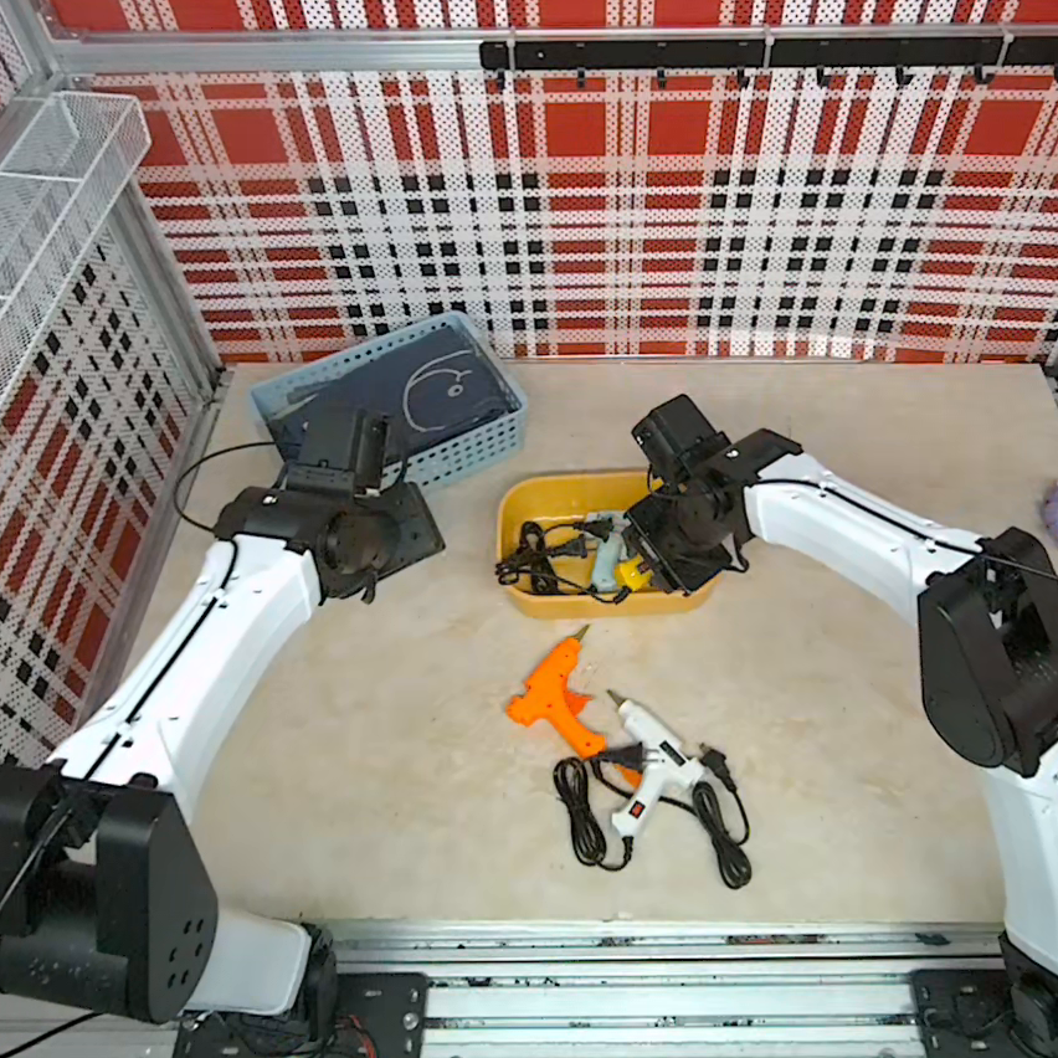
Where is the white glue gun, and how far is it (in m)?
(668, 764), 0.870 m
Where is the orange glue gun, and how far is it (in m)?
(547, 696), 0.926 m
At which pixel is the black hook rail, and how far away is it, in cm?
(981, 51), 89.7 cm
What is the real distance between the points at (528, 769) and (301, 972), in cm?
29.5
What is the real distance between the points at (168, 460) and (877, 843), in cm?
97.2
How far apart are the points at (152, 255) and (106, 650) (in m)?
0.465
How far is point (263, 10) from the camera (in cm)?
90.3
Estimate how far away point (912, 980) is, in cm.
76.6
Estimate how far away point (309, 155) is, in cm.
103.2
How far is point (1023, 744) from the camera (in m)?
0.556
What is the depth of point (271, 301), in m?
1.209
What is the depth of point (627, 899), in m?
0.817
